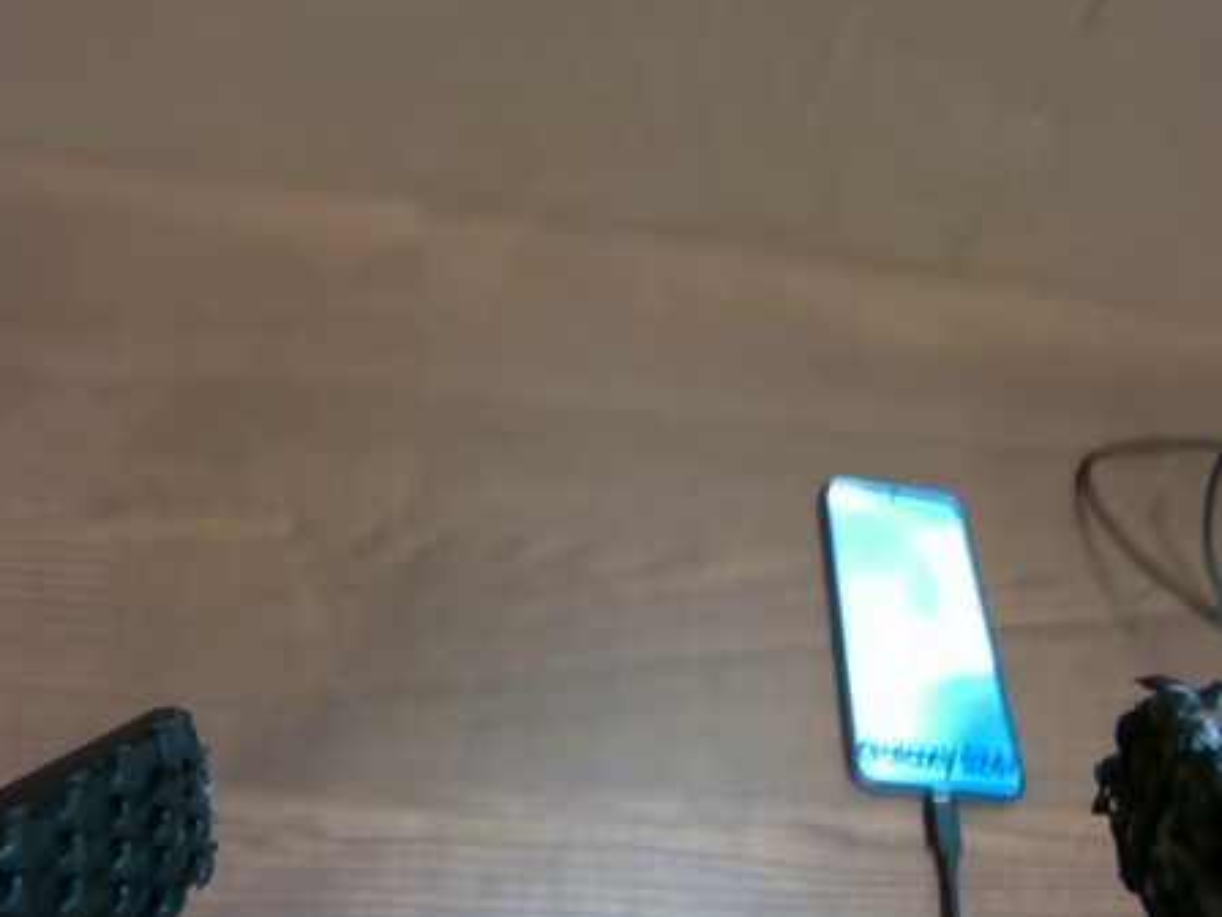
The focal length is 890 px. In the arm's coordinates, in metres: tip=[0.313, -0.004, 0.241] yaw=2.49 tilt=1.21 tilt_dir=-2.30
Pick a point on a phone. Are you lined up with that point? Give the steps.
Phone: pixel (920, 675)
Where the gripper would land if lowered straight down: below the picture
Offset right in the picture ~ 0.180 m
Offset up in the picture ~ 0.153 m
Picture right, in the arm's axes = (cos(yaw), sin(yaw)) = (cos(2.49), sin(2.49)) = (-0.795, 0.606)
Picture up, in the arm's axes = (-sin(yaw), cos(yaw)) = (-0.606, -0.795)
Move = offset right * picture right + offset up * picture up = 0.180 * (-0.795, 0.606) + 0.153 * (-0.606, -0.795) = (-0.236, -0.013) m
Target = tip + move = (0.313, -0.004) + (-0.236, -0.013) = (0.077, -0.017) m
Length of the move = sqrt((-0.236)**2 + (-0.013)**2) = 0.236 m
Lined up (within 0.02 m)? 0.236 >= 0.02, so no
